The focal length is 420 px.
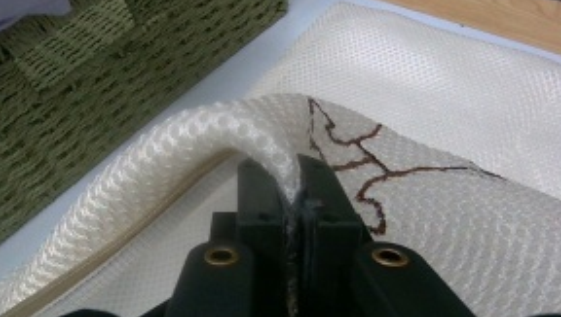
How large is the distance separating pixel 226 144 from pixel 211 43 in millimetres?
246

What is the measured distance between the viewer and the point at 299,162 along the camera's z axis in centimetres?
11.4

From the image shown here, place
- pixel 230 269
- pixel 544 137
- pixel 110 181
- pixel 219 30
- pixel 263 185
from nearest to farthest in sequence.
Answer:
pixel 230 269 < pixel 263 185 < pixel 110 181 < pixel 544 137 < pixel 219 30

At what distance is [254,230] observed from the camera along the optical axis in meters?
0.08

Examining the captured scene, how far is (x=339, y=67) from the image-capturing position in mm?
338

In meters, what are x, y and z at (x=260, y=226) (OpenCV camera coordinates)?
(-0.004, 0.013, 0.081)

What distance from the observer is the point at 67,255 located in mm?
172

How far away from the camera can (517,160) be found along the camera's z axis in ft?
0.89

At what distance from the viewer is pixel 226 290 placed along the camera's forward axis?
64 mm

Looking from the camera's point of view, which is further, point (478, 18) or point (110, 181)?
point (478, 18)

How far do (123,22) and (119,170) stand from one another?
16.9 cm

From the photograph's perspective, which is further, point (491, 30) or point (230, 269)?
point (491, 30)

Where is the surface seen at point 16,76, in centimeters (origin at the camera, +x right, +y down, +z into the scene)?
(-15.3, -4.8, 23.2)

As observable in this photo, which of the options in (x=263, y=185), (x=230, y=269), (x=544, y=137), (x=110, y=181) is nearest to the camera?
(x=230, y=269)

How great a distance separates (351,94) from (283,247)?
25.3 centimetres

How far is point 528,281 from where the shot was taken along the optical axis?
0.20 meters

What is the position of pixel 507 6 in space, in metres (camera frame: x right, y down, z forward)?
(0.201, -0.135, 0.403)

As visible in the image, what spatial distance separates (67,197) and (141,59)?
0.372ft

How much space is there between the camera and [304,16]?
0.40 m

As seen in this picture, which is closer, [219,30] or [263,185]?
[263,185]

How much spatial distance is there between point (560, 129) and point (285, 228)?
263 mm

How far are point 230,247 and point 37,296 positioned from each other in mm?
157

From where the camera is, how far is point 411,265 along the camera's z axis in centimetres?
7.3
